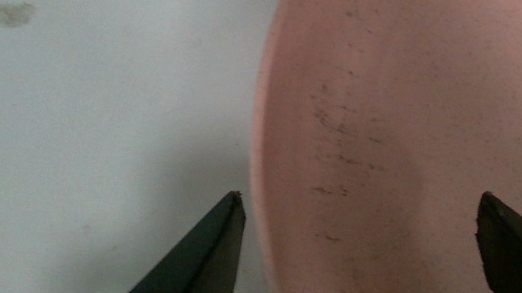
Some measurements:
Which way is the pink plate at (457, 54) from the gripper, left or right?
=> Right
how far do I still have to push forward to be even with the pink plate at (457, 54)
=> 4 cm
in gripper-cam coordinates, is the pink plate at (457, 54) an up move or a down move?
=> Up
